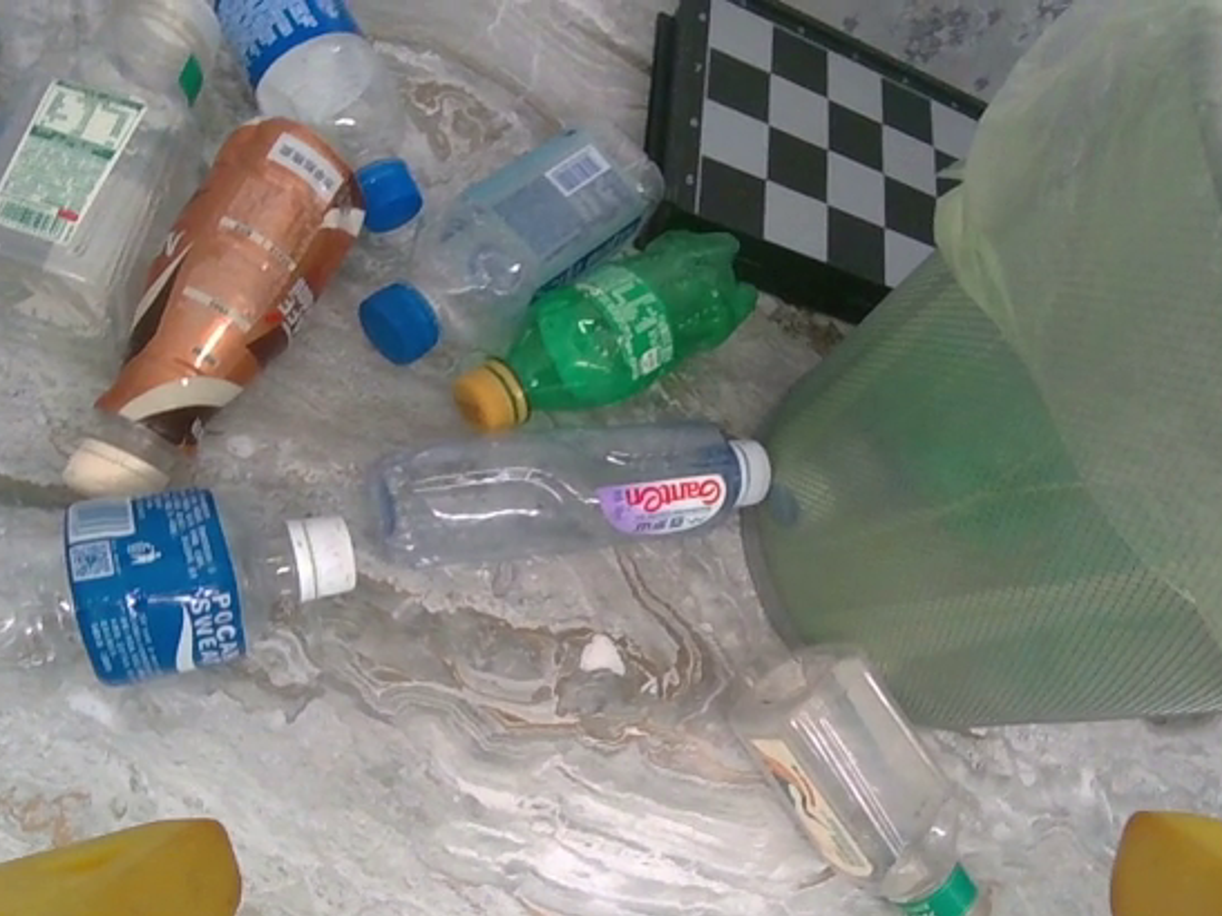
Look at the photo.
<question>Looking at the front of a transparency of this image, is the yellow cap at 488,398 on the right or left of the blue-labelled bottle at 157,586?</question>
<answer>right</answer>
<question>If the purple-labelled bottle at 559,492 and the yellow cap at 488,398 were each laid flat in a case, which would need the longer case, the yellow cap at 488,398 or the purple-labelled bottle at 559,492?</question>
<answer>the purple-labelled bottle</answer>
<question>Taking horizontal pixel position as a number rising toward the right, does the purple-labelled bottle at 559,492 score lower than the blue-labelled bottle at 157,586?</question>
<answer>no</answer>
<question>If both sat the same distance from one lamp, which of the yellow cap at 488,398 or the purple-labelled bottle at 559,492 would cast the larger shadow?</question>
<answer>the purple-labelled bottle</answer>
